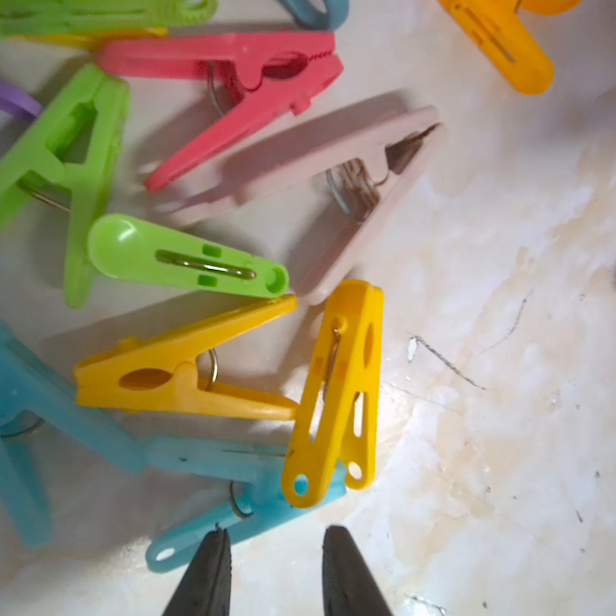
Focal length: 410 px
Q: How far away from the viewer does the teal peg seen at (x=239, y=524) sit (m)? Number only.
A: 0.113
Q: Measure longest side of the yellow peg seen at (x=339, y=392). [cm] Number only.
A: 4.9
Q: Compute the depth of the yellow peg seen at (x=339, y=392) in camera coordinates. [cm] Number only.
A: 10.3
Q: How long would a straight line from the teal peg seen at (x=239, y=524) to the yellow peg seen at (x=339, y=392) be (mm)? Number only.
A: 45
